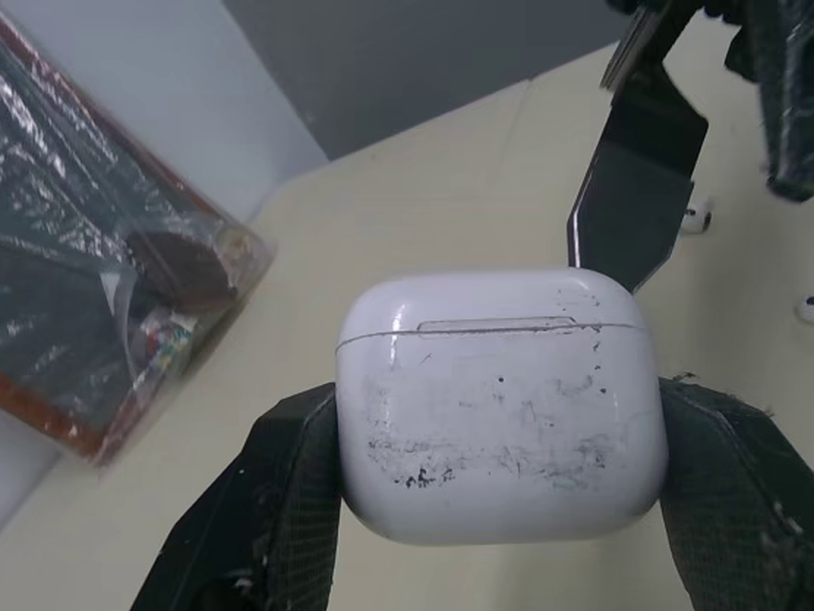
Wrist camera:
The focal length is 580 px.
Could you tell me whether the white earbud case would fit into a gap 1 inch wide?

Nope

